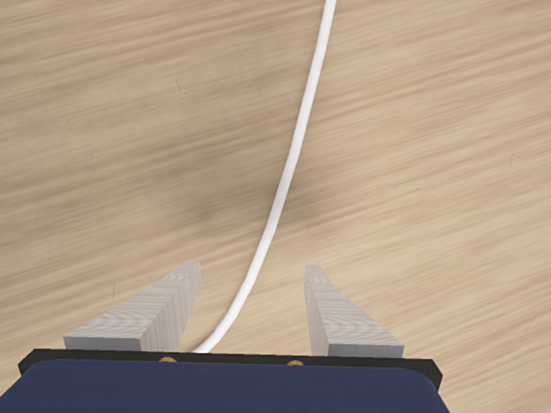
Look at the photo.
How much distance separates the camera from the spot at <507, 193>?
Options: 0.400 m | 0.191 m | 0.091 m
0.191 m
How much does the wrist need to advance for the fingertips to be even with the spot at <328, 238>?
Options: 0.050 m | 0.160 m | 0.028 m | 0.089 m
0.050 m
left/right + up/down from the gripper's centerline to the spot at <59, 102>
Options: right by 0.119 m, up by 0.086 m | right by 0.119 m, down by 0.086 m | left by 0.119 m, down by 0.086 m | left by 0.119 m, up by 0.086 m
left by 0.119 m, up by 0.086 m
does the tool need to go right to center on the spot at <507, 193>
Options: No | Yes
Yes
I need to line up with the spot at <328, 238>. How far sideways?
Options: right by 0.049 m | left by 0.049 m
right by 0.049 m
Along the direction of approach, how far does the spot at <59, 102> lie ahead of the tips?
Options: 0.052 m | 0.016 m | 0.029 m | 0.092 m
0.052 m
